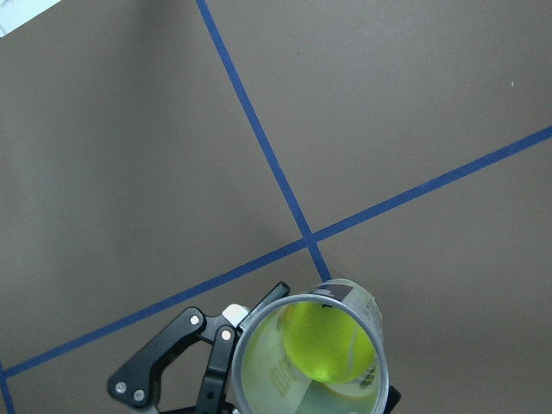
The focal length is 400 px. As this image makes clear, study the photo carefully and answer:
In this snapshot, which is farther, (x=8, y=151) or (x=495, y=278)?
(x=8, y=151)

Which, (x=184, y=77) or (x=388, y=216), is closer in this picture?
(x=388, y=216)

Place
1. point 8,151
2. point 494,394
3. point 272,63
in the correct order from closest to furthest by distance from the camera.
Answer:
point 494,394, point 272,63, point 8,151

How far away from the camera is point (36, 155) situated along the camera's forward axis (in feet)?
1.595

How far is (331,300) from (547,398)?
1.023 feet

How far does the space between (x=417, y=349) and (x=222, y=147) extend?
28.6 centimetres

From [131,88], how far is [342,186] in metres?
0.273

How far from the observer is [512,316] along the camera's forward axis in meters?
0.365

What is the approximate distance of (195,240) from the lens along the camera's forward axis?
1.426ft

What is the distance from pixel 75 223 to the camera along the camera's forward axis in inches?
18.39

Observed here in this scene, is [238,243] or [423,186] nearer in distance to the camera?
[423,186]

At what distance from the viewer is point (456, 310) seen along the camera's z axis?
14.76 inches

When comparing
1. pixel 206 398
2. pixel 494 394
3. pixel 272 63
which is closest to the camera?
pixel 206 398

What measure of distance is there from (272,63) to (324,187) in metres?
0.149

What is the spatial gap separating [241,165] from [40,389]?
0.349 meters

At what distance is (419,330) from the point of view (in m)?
0.380

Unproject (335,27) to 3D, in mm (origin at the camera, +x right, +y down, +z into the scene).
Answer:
(63, -190, 424)

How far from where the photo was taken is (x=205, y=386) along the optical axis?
0.694ft

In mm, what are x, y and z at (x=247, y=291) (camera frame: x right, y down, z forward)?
(-30, 91, 417)

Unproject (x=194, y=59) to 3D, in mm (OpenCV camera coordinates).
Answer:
(-93, -166, 454)

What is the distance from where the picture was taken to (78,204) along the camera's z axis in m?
0.468

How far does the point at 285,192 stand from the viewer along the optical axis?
419mm

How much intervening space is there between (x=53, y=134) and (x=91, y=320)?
22.9cm
